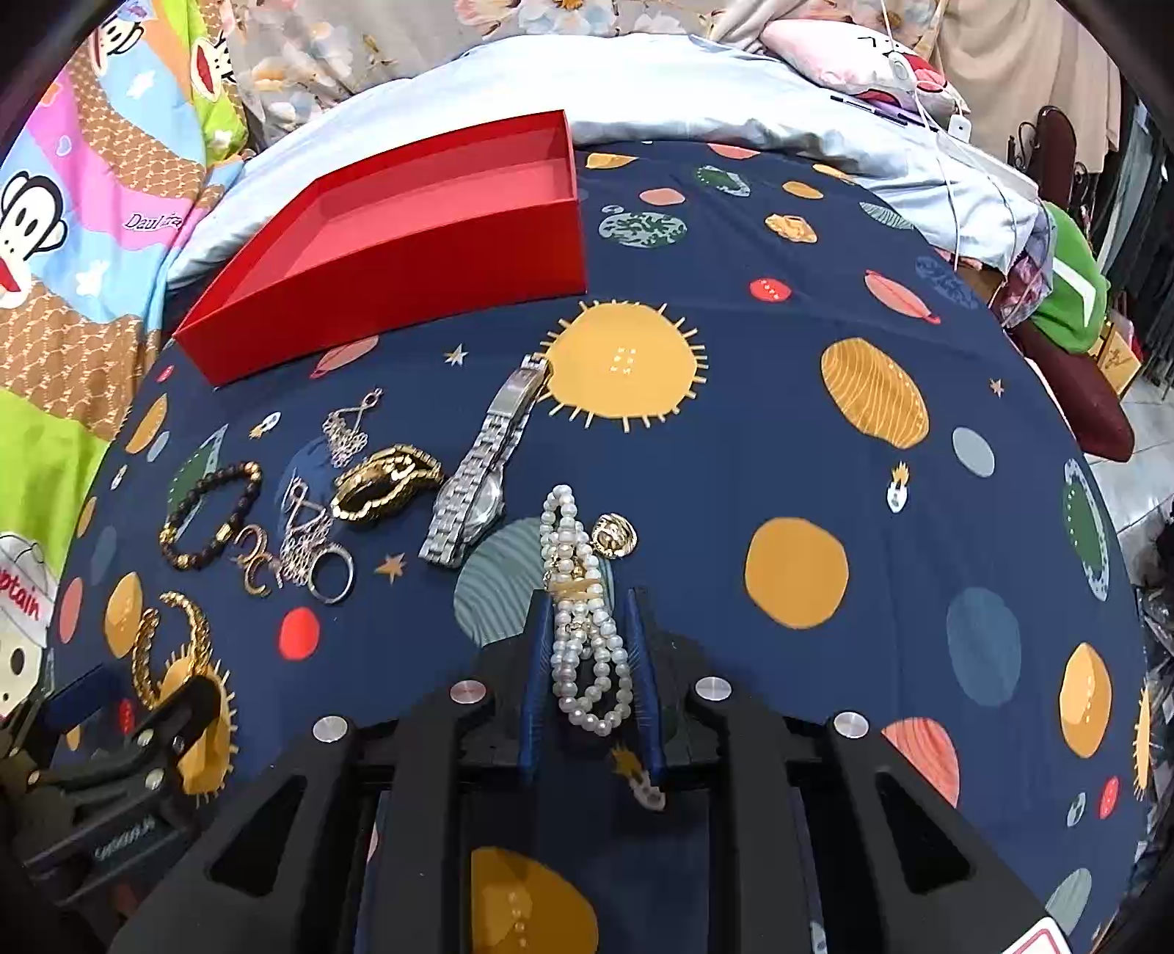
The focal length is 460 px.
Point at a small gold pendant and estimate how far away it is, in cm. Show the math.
Location: (614, 533)
Edge pixels: (594, 525), (634, 550)
Apparent span = sqrt((634 - 594)^2 + (550 - 525)^2) = 47 px
Physical span: about 1.5 cm
Distance from the camera = focal length * physical span / apparent span = 460 * 1.5 / 47 = 14.7 cm
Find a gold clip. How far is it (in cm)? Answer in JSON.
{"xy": [384, 485], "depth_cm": 14.5}
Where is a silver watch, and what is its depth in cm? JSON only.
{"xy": [477, 476], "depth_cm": 14.8}
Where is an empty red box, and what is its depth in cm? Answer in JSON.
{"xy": [412, 219], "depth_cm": 28.2}
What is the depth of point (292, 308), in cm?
17.6
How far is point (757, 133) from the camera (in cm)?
30.3
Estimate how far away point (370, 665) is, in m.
0.125
